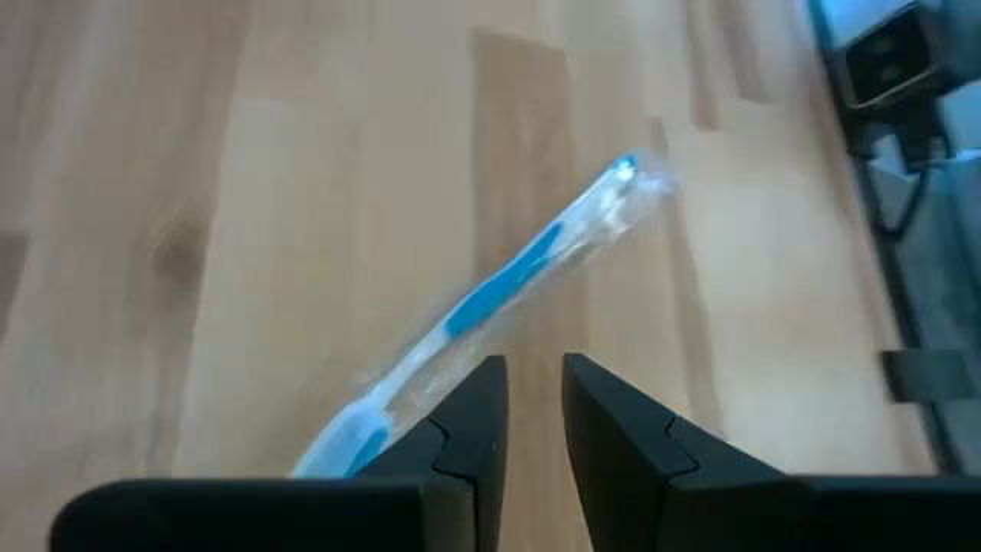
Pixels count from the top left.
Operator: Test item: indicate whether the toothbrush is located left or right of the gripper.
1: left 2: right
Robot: 1: left
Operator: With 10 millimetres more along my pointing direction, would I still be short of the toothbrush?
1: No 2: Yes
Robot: 2: Yes
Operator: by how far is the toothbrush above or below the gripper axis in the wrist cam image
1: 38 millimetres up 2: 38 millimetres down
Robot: 2: 38 millimetres down
